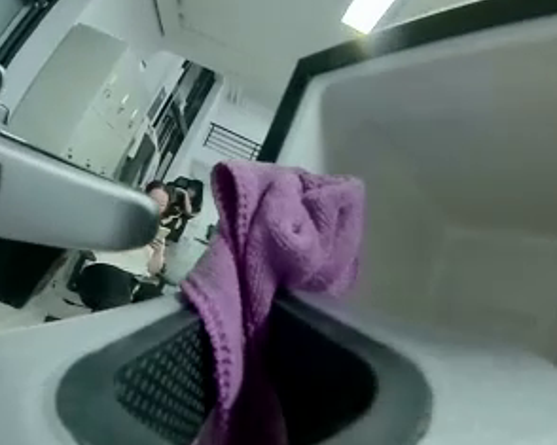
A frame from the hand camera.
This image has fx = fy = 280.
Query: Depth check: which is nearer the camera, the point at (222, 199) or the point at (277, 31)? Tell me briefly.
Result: The point at (222, 199) is closer to the camera.
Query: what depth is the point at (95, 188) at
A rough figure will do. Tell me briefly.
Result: 9 centimeters.
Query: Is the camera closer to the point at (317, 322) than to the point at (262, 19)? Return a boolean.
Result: true
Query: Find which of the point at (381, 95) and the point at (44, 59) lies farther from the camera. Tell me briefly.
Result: the point at (44, 59)
